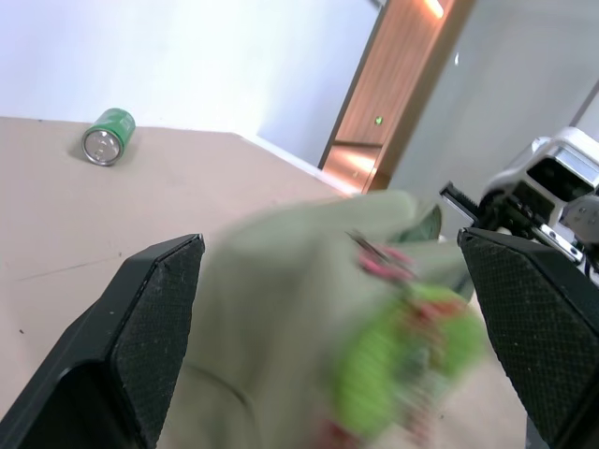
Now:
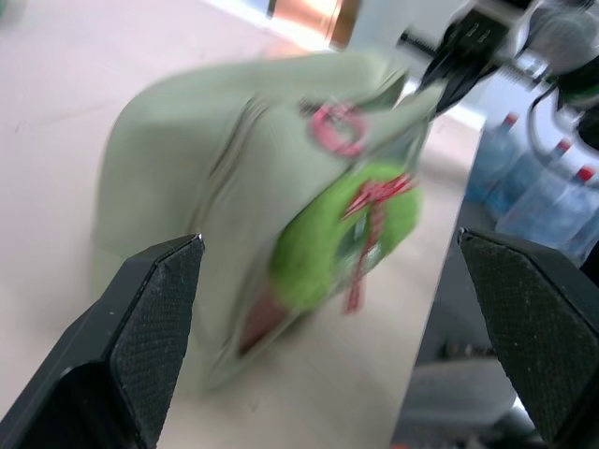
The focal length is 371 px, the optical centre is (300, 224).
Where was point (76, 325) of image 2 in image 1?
on the gripper
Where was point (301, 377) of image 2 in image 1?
out of view
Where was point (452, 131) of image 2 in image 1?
hidden
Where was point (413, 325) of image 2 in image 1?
out of view
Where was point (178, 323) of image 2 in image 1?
on the gripper
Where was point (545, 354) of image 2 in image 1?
on the gripper
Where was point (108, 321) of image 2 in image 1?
on the gripper
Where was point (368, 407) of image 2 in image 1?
out of view
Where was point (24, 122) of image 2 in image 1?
[125, 247]
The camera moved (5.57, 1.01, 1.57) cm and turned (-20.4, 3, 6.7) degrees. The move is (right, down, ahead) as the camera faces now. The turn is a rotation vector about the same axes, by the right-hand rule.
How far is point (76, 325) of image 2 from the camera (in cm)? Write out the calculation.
Match in image 1: it moves with the camera, so can't triangulate
Estimated depth ≈ 6.2 cm
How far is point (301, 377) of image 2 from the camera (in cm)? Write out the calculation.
Match in image 1: out of view, so can't triangulate
Estimated depth ≈ 23.3 cm
